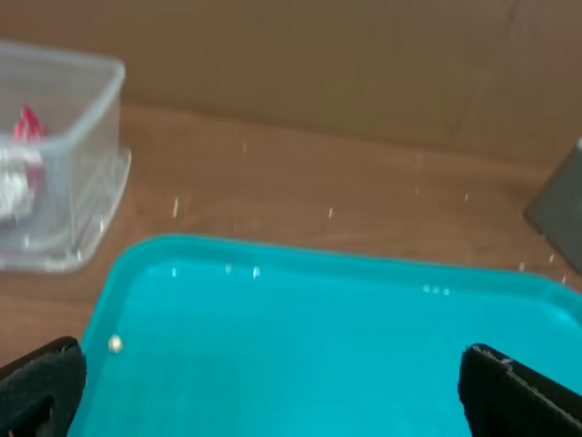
Which is the far one, point (232, 227) or point (347, 403)?
Answer: Point (232, 227).
Between point (552, 215) and point (490, 54), what's the distance in centimetres? Roughly is fine.
Answer: 24 cm
Point (43, 356) vs point (563, 376): is the first one farther from the camera? True or false?
Answer: False.
Camera-to-point (228, 219) range in centimetres? Roughly is fine.
Answer: Looks like 38 cm.
